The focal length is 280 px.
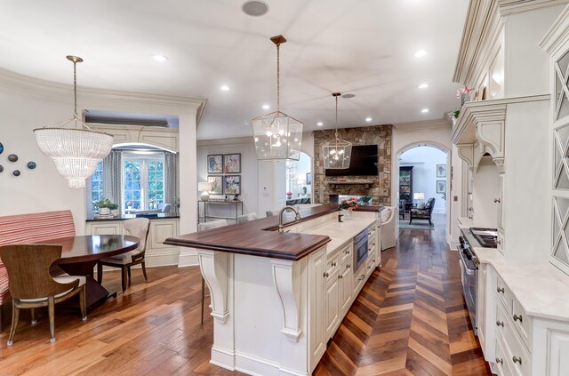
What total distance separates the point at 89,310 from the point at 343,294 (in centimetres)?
281

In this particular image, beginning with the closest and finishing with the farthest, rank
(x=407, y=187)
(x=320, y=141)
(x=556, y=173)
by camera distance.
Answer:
(x=556, y=173) < (x=320, y=141) < (x=407, y=187)

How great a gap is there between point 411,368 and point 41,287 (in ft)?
10.6

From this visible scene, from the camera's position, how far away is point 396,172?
23.2 ft

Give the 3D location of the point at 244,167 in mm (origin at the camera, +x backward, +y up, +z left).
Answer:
(-8836, 646, 1250)

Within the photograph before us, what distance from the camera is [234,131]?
7715mm

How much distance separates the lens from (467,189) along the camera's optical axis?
5.65m

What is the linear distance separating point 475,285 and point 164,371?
2.62 metres

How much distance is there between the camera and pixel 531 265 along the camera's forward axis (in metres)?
1.82

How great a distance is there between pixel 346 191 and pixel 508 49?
5821 millimetres

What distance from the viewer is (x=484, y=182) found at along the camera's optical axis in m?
3.30

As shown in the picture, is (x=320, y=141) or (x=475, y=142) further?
(x=320, y=141)

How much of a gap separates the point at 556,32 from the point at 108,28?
131 inches

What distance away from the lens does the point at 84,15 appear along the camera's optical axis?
2352mm

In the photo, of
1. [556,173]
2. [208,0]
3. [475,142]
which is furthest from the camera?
[475,142]

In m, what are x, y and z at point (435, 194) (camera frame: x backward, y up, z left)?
(-12.70, -0.28, -6.84)

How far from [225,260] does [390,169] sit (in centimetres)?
586

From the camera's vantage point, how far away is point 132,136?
4715 millimetres

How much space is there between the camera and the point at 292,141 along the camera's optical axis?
290 centimetres

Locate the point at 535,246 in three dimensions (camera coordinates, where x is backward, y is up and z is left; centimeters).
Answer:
(-186, -39, -167)

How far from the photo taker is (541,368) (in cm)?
123

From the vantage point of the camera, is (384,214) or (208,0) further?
(384,214)

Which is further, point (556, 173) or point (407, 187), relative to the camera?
point (407, 187)
